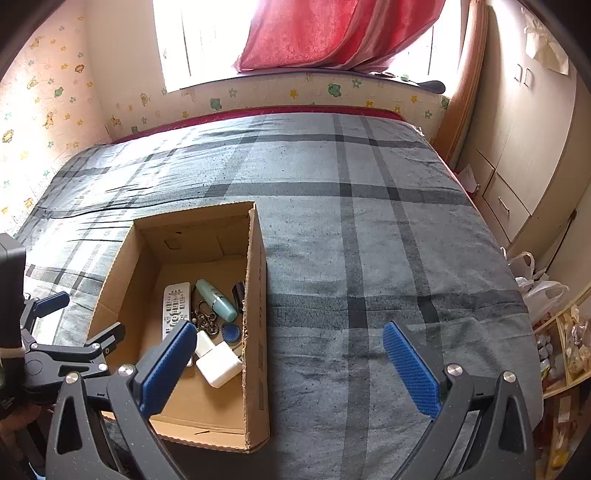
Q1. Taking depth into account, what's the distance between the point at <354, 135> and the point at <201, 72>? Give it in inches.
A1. 47.9in

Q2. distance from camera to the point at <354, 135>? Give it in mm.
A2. 684mm

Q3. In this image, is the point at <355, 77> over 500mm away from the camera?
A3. yes

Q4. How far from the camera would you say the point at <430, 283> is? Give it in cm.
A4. 32.1cm

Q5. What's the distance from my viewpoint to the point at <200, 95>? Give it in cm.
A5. 103.8cm

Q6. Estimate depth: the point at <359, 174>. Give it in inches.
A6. 21.0in

